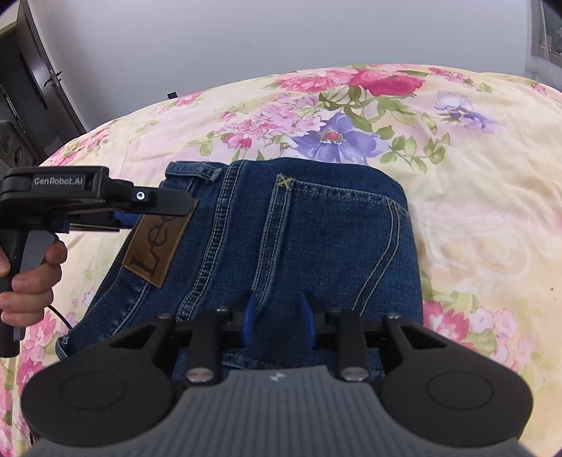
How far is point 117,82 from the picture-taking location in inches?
67.60

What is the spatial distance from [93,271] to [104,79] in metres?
2.46

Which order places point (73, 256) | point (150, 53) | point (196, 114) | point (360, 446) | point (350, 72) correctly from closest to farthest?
1. point (360, 446)
2. point (73, 256)
3. point (350, 72)
4. point (196, 114)
5. point (150, 53)

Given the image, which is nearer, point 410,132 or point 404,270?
point 404,270

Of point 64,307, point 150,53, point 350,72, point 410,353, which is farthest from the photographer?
point 150,53

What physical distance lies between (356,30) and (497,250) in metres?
1.54

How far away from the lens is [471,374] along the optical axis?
0.05m

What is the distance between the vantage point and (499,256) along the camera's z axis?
16.3 cm

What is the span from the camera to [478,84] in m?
0.31

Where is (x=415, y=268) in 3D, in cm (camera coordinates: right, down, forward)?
(9.4, 2.3, 16.3)

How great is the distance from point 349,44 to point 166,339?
5.465ft

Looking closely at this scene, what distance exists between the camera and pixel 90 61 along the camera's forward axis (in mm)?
1524

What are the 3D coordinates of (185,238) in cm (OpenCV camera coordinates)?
(-7.0, 0.2, 19.1)

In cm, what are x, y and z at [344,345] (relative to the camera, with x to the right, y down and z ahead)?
(1.9, 3.2, 7.1)

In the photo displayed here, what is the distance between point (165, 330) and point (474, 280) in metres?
0.21

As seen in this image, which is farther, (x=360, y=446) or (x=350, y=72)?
(x=350, y=72)

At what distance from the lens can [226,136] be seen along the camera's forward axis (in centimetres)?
35.4

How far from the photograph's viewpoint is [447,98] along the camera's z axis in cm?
28.5

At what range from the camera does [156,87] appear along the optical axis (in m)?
1.73

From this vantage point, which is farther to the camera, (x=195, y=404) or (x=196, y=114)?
(x=196, y=114)

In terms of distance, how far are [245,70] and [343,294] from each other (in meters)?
1.79

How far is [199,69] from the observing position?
5.110ft

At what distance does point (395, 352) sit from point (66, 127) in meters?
2.85
